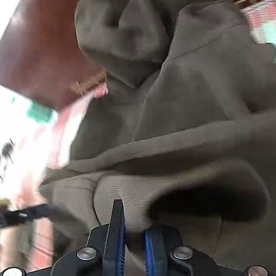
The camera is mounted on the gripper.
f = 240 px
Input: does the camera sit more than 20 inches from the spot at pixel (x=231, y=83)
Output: No.
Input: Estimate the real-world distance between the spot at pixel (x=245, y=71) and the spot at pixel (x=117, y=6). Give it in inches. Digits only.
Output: 7.0
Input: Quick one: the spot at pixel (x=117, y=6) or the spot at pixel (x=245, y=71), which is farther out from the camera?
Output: spot at pixel (x=117, y=6)
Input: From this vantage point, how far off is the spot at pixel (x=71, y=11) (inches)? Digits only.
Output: 13.9
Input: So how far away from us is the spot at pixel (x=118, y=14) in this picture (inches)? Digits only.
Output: 10.2
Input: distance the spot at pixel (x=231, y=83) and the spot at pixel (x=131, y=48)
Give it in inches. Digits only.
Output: 4.9
